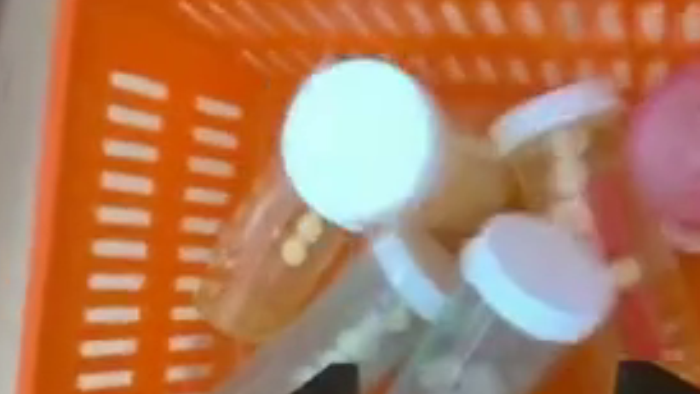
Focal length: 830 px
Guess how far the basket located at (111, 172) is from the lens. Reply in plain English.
The camera is separated from the basket located at (111, 172) by 0.171 metres.
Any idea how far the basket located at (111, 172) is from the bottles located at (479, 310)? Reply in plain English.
Measured in 3D, the distance from the basket located at (111, 172) to the bottles located at (479, 310) is 0.081 metres.
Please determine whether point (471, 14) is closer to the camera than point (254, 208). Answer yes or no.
yes
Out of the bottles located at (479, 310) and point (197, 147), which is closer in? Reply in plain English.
Between the bottles located at (479, 310) and point (197, 147), the one more in the foreground is the bottles located at (479, 310).
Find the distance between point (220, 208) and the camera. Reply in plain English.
From where the picture was taken, point (220, 208) is about 0.195 metres away.
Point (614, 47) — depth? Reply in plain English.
The depth of point (614, 47) is 0.146 metres.
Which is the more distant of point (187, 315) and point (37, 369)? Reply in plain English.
In this photo, of point (187, 315) and point (37, 369), the more distant one is point (187, 315).
